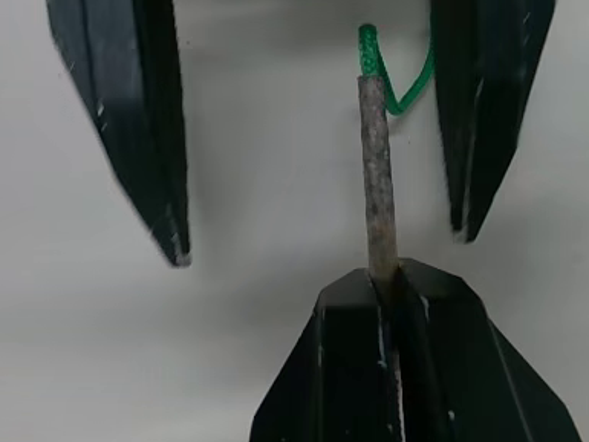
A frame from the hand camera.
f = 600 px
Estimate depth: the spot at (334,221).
13.2 cm
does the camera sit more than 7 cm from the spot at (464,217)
yes
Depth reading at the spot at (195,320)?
13.0 cm
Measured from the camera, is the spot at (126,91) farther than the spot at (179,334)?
no
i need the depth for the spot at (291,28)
13.9 cm
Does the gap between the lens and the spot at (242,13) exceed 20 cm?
no
